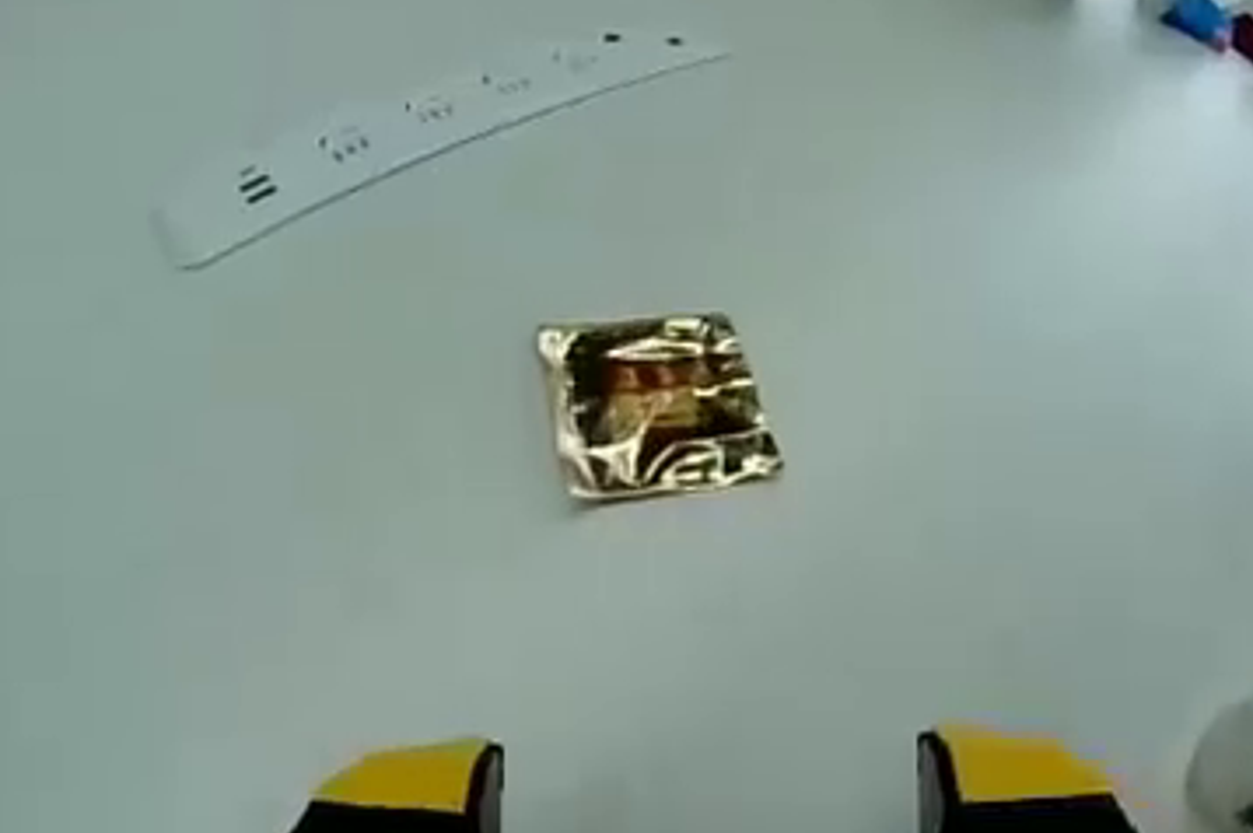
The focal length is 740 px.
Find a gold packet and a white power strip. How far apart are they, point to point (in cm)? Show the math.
Gold packet: at (659, 411), depth ~ 21.8 cm
White power strip: at (260, 190), depth ~ 24.8 cm
Gap across the image ~ 18.3 cm
Depth gap = 24.8 - 21.8 = 3.0 cm
Distance = sqrt(gap across the image**2 + depth gap**2) = sqrt(18.3**2 + 3.0**2) = 18.5 cm
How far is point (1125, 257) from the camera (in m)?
0.335
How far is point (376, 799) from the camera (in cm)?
7.8
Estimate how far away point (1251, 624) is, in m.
0.210
